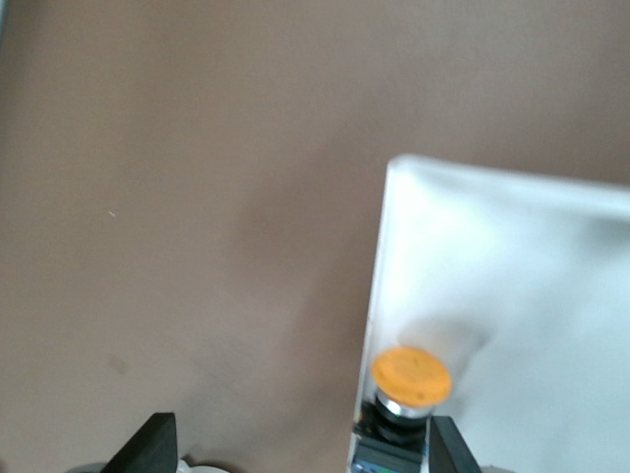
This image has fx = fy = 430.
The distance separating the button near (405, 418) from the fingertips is 4.7 cm.
